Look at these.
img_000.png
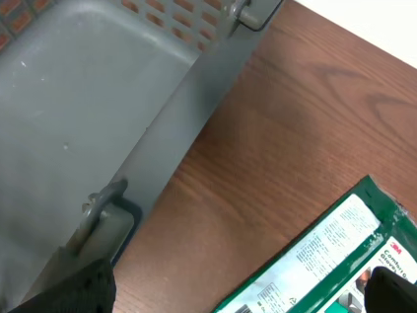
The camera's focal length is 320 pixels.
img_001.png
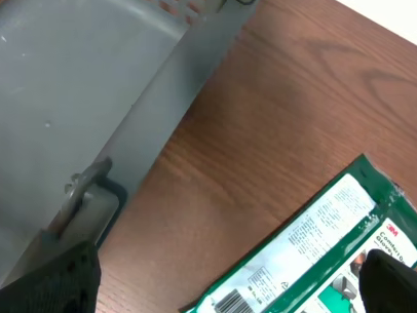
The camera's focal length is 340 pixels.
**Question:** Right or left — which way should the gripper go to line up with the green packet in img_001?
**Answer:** Right

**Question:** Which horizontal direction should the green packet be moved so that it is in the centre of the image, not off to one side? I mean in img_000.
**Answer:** Left

